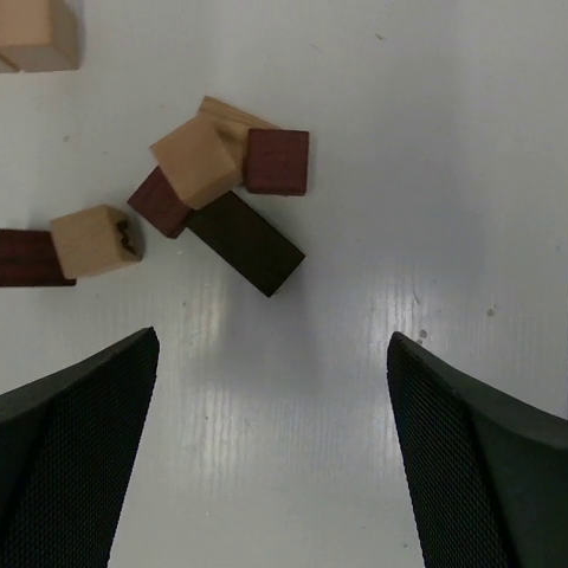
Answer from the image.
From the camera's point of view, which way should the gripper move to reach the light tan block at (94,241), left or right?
left
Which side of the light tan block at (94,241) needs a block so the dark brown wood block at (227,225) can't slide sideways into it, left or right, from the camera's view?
right
